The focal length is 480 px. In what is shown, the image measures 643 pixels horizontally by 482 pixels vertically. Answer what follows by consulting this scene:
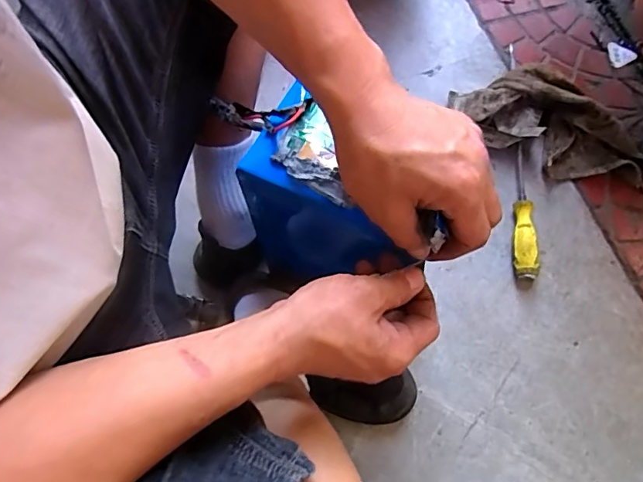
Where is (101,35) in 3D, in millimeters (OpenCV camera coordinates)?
(-191, -178, 418)

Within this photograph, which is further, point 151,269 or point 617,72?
point 617,72

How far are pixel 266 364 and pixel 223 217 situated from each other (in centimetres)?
33.2

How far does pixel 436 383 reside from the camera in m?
0.666

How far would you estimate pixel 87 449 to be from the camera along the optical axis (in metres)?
0.271

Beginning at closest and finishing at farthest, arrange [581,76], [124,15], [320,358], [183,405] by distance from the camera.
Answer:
[183,405] < [320,358] < [124,15] < [581,76]

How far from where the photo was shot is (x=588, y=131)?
2.542 ft

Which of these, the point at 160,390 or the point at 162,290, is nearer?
the point at 160,390

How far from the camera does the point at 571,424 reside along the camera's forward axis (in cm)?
64.7

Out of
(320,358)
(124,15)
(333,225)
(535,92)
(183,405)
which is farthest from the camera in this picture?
(535,92)

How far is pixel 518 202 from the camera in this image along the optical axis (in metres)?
0.718

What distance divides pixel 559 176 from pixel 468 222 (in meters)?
0.524

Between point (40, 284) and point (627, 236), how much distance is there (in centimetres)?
77.1

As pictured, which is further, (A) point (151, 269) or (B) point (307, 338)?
(A) point (151, 269)

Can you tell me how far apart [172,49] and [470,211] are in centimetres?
31.4

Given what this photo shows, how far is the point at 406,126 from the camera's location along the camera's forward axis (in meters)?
0.306

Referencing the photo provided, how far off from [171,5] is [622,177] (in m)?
0.697

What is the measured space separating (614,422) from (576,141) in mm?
421

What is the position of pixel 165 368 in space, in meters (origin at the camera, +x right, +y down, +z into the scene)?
(-0.099, 0.081, 0.306)

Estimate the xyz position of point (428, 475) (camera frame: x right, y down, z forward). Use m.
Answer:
(0.139, 0.306, 0.628)

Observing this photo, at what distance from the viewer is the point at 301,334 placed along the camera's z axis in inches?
12.43

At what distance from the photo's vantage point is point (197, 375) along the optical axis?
0.991 ft

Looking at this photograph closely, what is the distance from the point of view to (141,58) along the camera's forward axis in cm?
43.4
